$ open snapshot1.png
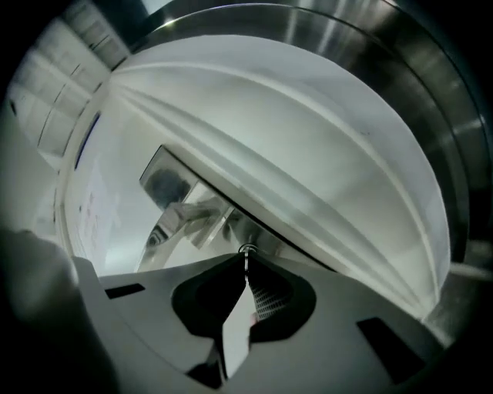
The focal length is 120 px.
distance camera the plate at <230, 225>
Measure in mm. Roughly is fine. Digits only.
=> 122
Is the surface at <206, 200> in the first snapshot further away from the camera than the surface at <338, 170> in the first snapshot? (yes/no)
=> Yes.
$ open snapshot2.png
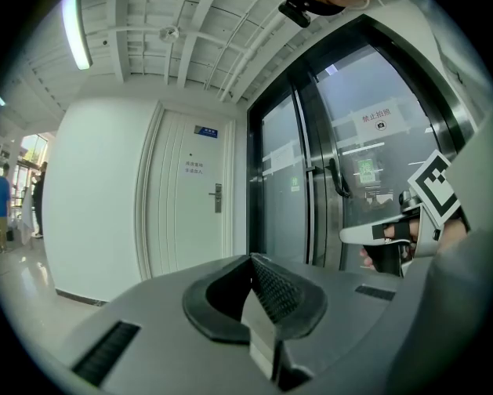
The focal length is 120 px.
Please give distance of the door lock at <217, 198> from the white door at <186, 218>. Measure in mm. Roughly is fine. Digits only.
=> 409
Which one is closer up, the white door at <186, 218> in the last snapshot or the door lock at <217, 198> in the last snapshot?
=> white door
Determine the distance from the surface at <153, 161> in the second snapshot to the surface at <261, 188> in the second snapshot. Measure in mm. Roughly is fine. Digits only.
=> 1259
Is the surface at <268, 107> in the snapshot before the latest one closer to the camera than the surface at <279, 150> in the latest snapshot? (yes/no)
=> Yes.
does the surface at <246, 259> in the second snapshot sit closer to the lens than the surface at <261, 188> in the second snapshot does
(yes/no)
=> Yes.
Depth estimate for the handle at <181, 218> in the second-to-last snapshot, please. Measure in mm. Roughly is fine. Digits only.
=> 78
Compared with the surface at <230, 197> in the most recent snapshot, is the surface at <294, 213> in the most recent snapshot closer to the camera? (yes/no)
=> Yes.
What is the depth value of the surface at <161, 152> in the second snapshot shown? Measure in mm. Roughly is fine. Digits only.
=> 1070
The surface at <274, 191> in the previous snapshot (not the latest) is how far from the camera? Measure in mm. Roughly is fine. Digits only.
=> 101
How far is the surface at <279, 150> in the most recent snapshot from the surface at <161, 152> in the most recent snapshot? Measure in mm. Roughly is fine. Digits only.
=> 1265
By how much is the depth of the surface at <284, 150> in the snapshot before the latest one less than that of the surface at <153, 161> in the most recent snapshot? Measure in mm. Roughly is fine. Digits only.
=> 927
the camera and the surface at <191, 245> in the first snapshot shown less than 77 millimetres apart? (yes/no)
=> No.
